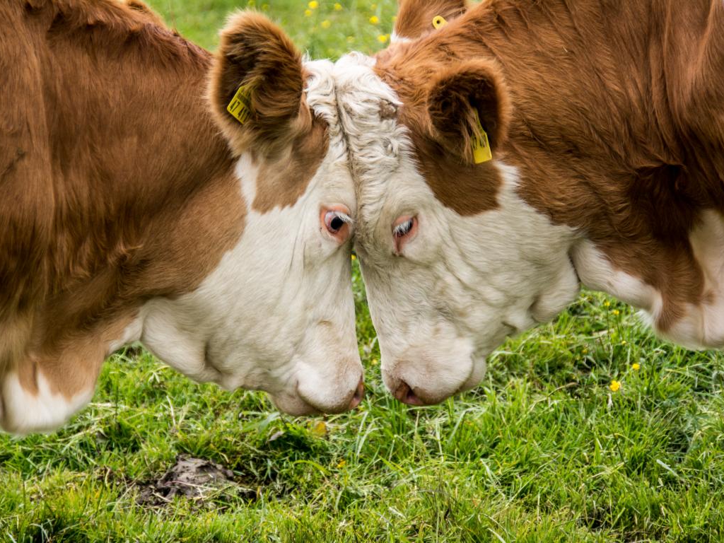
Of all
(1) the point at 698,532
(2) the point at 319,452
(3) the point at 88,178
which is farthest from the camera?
(2) the point at 319,452

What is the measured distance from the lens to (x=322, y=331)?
320 inches

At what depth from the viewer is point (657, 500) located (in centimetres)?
880

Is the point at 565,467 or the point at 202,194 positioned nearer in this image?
the point at 202,194

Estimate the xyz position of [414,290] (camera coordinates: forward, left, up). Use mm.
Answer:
(8421, -201, -74)

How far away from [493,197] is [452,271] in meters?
0.44

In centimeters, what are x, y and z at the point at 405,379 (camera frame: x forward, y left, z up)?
(878, -17, -43)

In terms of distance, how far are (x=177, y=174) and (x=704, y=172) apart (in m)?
1.78

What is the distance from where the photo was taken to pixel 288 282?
7.77 metres

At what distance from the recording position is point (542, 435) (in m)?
9.77

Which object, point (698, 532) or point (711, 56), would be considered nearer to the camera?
point (711, 56)

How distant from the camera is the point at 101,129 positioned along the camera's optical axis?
6.89 m

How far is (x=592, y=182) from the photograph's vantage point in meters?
7.89

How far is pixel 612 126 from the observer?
25.4ft

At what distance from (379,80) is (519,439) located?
2.37 metres

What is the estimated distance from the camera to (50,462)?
32.1ft

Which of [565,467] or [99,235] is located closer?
[99,235]

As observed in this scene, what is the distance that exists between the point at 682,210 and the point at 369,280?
1.33 metres

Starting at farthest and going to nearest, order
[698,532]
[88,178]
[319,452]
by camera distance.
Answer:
[319,452], [698,532], [88,178]

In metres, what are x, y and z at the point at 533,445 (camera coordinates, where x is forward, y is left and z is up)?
(9.56, -0.74, -0.76)

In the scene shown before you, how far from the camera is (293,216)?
7.63 m

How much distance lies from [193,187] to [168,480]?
2.54 metres

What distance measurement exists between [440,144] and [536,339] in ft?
11.7
